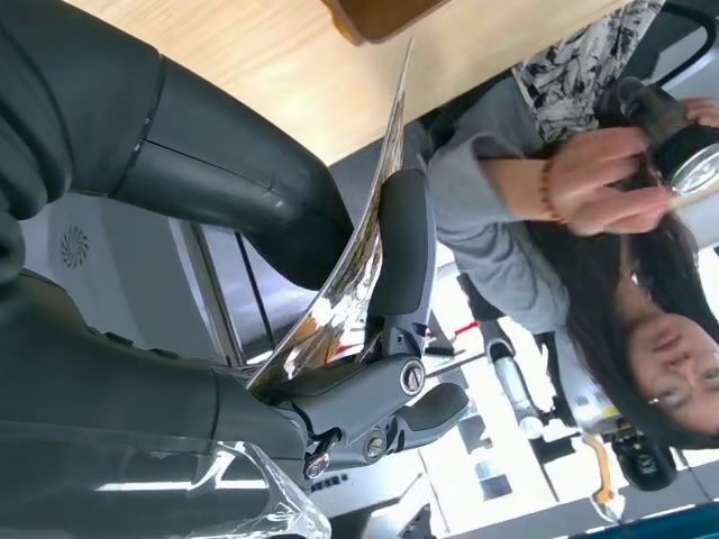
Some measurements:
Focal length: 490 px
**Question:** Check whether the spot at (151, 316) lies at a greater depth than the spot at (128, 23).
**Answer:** Yes.

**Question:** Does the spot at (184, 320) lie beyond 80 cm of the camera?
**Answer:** Yes.

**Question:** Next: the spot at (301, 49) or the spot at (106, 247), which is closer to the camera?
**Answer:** The spot at (301, 49).

